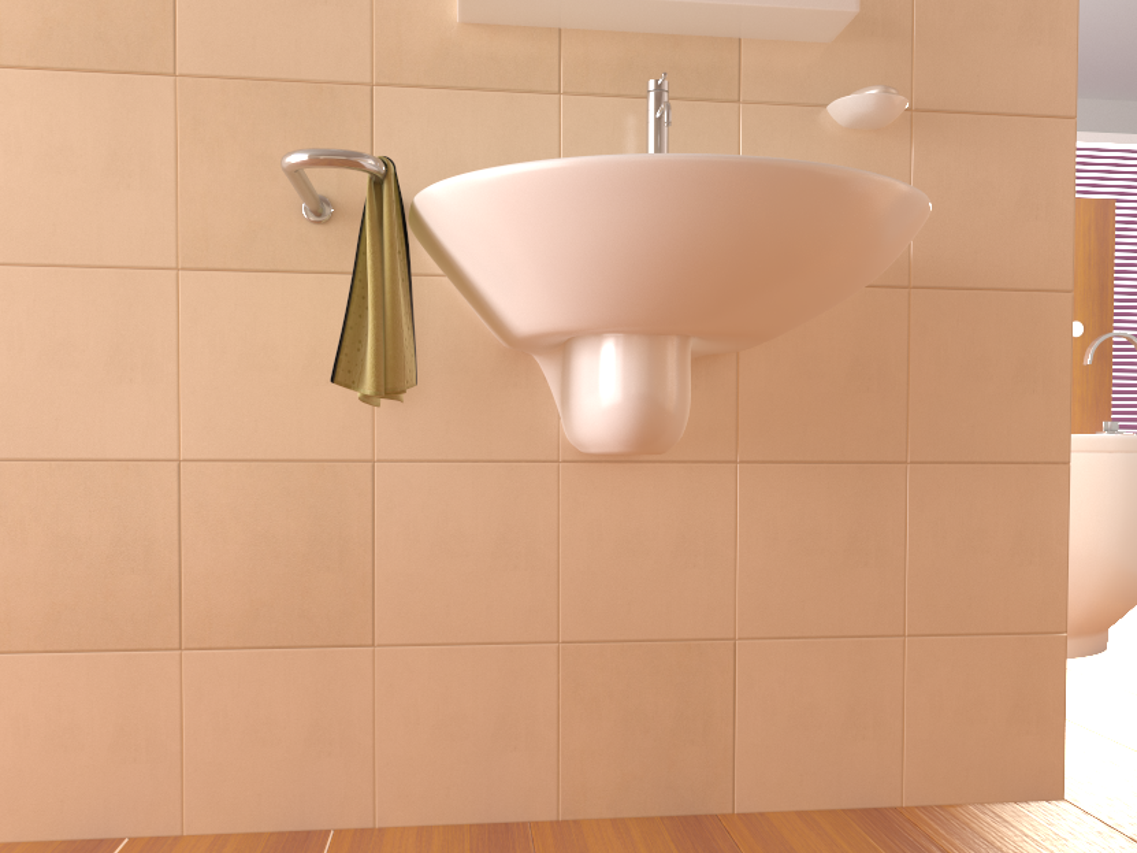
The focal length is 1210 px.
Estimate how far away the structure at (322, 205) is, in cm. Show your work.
Endpoints: (282, 170), (385, 170)
Physical size ~ 13.3 cm
Size in the image = 385 - 282 = 103 px
Distance = focal length * physical size / size in the image = 1210 * 13.3 / 103 = 156.2 cm
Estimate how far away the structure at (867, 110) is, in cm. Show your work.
Endpoints: (836, 122), (904, 96)
Physical size ~ 10.8 cm
Size in the image = sqrt((904 - 836)**2 + (122 - 96)**2) = 73 px
Distance = focal length * physical size / size in the image = 1210 * 10.8 / 73 = 179.0 cm
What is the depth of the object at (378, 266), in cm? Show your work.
Endpoints: (391, 160), (348, 389)
Physical size ~ 30.1 cm
Size in the image = sqrt((391 - 348)**2 + (389 - 160)**2) = 233 px
Distance = focal length * physical size / size in the image = 1210 * 30.1 / 233 = 156.3 cm
